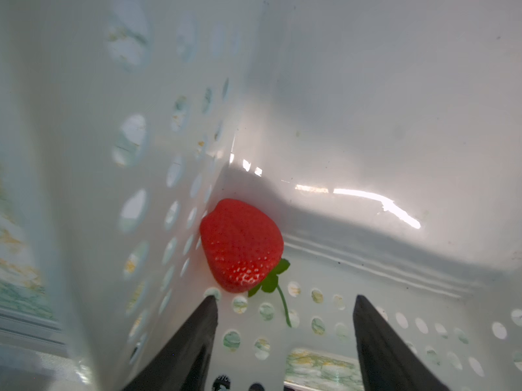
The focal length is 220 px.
(1) What's the along-axis gap between the gripper tips and the white perforated basket at x=397, y=102? [centimetres] A rough figure will do. Number only.
Solution: 4
(2) For alignment with the white perforated basket at x=397, y=102, how much vertical motion in the tool frame does the gripper need? [centimetres] A rough figure will do. Number only. Use signs: + is down.
Solution: -7
(3) The white perforated basket at x=397, y=102 - right of the hand or not? (Y/N)
Solution: Y
